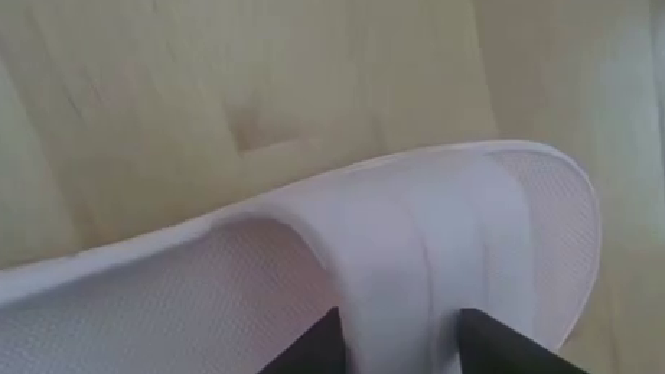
I need to move sideways to line up with the pink slide, and the move is 2.7 in to the left.
